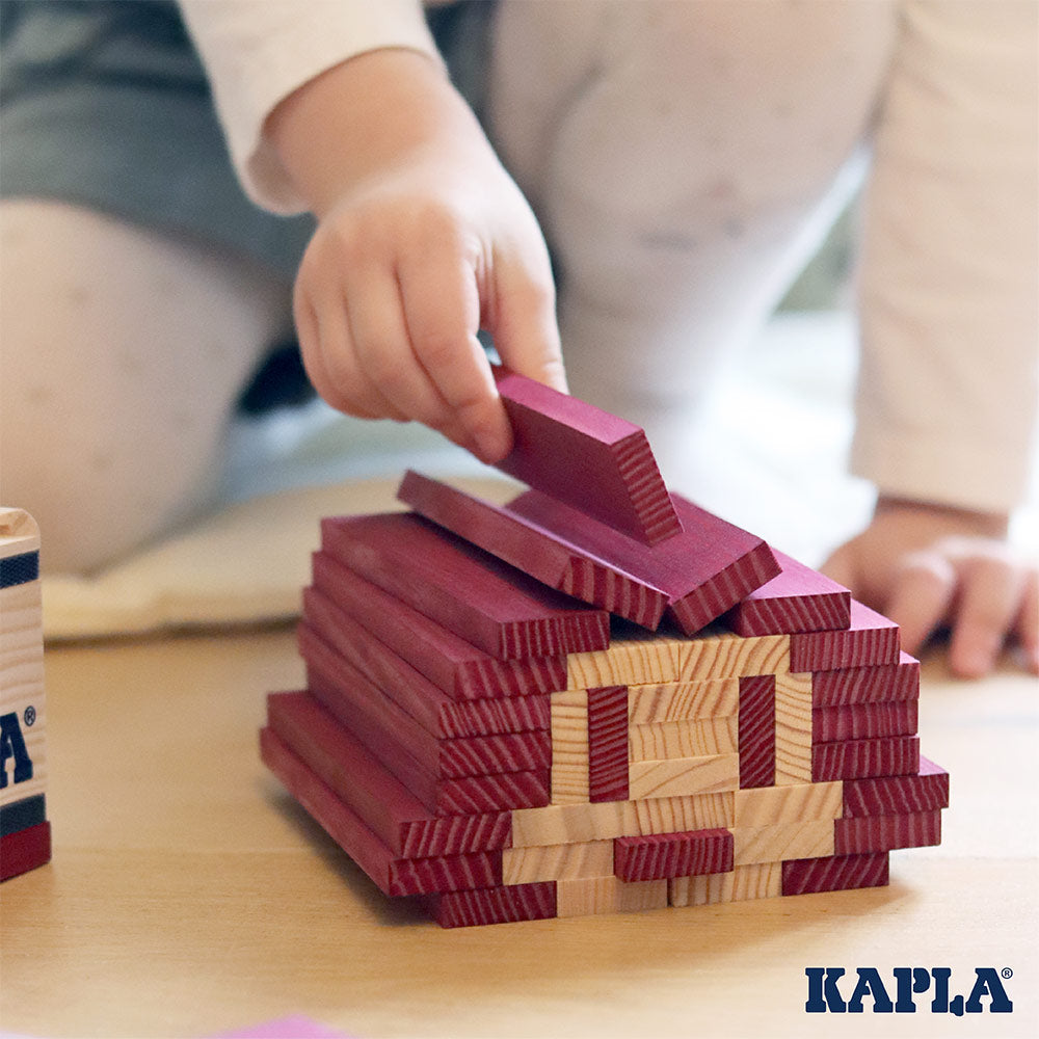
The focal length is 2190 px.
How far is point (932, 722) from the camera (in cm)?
61.8
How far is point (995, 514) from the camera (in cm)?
72.9
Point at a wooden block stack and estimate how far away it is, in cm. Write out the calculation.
Pixel: (593, 694)
Edges: (302, 637), (947, 777)
Span in the image = sqrt((947 - 302)^2 + (777 - 637)^2) = 660 px
Actual span ≈ 14.4 cm
Depth = focal length * actual span / span in the image = 2190 * 14.4 / 660 = 47.8 cm
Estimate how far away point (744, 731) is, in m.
0.48
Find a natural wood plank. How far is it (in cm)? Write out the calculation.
Pixel: (684, 776)
Edges: (628, 781), (739, 770)
Span in the image = sqrt((739 - 628)^2 + (781 - 770)^2) = 112 px
Actual span ≈ 2.4 cm
Depth = focal length * actual span / span in the image = 2190 * 2.4 / 112 = 46.9 cm
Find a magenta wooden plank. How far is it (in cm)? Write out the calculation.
Pixel: (464, 587)
Edges: (321, 523), (604, 647)
Span in the image = sqrt((604 - 321)^2 + (647 - 523)^2) = 309 px
Actual span ≈ 6.9 cm
Depth = focal length * actual span / span in the image = 2190 * 6.9 / 309 = 48.9 cm
